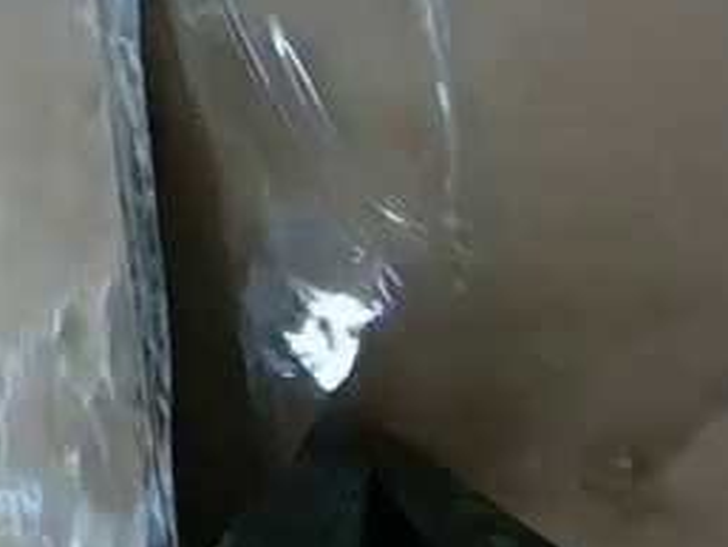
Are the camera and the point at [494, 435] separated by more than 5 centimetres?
Yes
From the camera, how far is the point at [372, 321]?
About 10.9 centimetres
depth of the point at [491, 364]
About 10.9 centimetres
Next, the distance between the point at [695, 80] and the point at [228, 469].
About 7.0 centimetres
